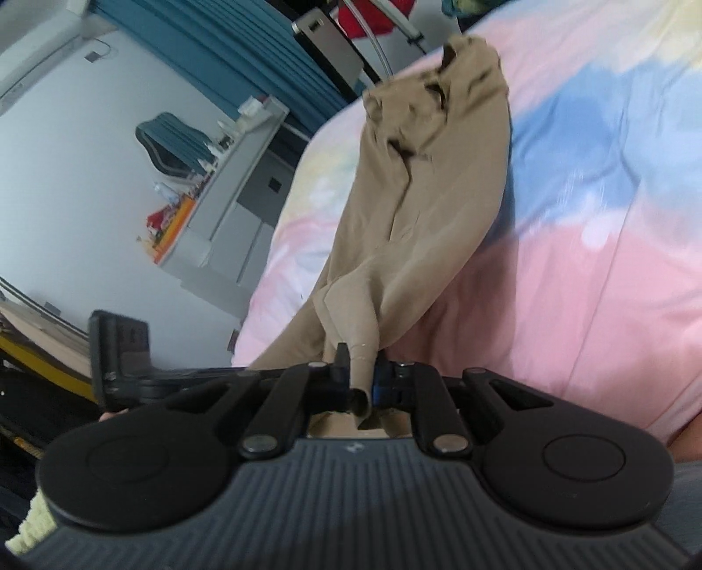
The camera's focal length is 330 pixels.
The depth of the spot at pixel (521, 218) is 0.279 m.
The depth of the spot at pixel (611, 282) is 0.189 m.
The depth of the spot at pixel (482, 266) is 0.285 m.
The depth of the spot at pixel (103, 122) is 1.220 m.
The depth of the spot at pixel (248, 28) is 1.413 m.
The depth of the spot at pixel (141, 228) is 1.338 m.
